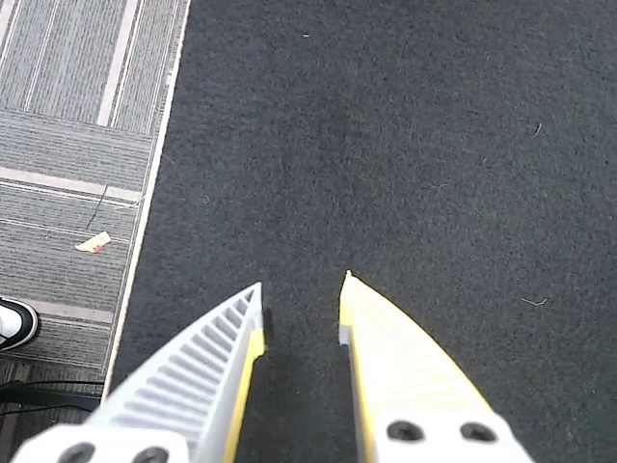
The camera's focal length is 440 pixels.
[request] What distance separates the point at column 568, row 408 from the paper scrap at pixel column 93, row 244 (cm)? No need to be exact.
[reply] They're about 88 centimeters apart.
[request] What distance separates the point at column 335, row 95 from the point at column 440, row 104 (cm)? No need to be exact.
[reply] They're about 5 centimeters apart.
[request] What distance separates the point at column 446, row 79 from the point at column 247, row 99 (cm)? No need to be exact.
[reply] They're about 9 centimeters apart.
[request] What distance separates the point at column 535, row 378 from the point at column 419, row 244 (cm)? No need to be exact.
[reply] They're about 7 centimeters apart.
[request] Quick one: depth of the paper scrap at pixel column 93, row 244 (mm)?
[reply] Its depth is about 886 millimeters.
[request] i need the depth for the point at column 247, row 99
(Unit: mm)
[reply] 178 millimeters or so.
